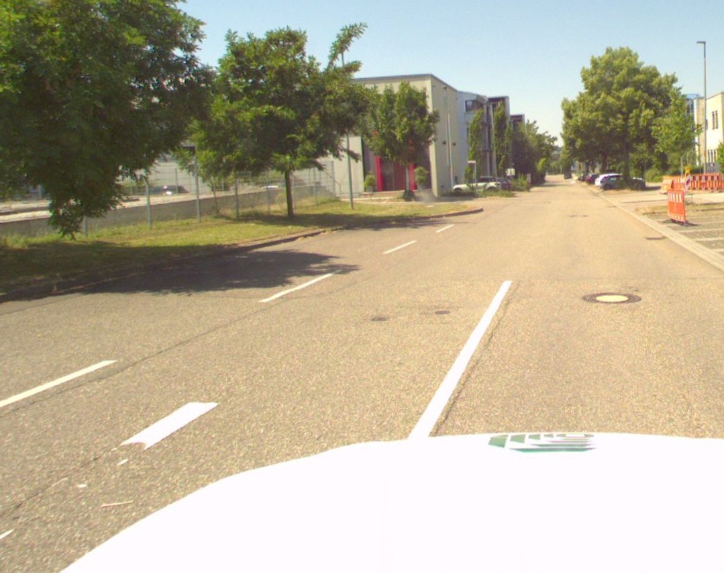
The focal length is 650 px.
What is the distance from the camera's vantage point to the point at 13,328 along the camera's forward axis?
28.6ft

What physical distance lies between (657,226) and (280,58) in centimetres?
1428

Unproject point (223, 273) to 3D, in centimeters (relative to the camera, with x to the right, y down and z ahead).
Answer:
(-229, -28, 1269)

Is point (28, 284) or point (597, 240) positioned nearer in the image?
point (28, 284)

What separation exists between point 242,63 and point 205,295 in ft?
49.5

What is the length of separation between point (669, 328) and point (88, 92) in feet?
28.9

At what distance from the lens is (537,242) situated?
15.9 m

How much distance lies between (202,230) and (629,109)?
3661 centimetres

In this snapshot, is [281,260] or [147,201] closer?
[281,260]

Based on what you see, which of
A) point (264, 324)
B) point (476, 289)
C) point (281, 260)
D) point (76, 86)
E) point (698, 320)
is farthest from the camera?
point (281, 260)

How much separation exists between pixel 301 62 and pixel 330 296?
17110mm

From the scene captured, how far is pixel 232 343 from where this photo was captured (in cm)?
720

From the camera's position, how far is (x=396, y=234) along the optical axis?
67.6ft

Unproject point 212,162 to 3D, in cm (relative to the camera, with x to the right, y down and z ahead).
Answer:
(-473, -418, 2352)

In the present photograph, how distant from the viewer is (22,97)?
35.8 ft

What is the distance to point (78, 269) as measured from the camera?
13.1m

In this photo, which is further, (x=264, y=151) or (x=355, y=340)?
(x=264, y=151)

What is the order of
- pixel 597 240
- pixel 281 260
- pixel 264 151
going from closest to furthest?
pixel 281 260
pixel 597 240
pixel 264 151

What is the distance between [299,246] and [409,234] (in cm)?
409

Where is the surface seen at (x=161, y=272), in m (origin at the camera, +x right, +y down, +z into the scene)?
(-3.45, -0.33, 13.37)

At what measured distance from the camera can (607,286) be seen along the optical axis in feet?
30.1

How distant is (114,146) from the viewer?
11.9m

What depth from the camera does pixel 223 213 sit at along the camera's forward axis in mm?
24837
